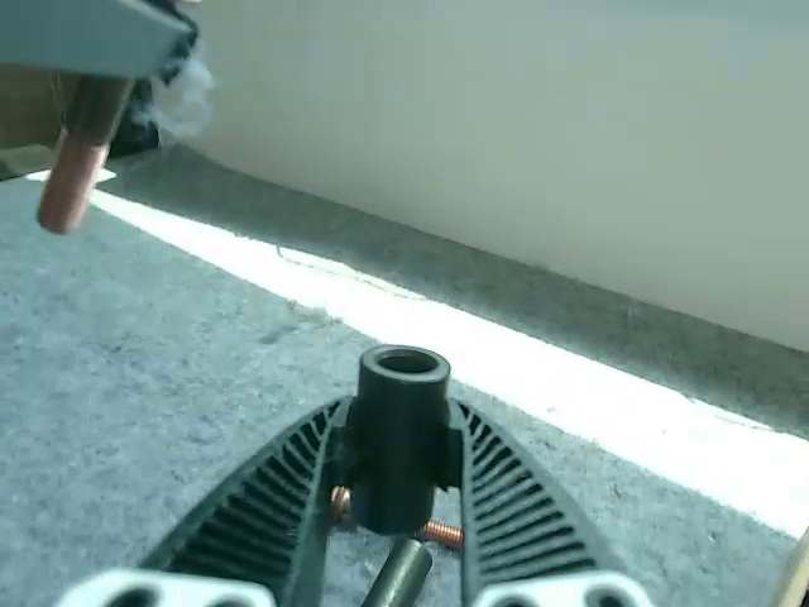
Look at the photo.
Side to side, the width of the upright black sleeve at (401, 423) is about 2.0 centimeters.
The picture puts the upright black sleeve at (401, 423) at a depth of 10.8 centimeters.
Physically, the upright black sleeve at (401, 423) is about 3.8 centimeters in length.
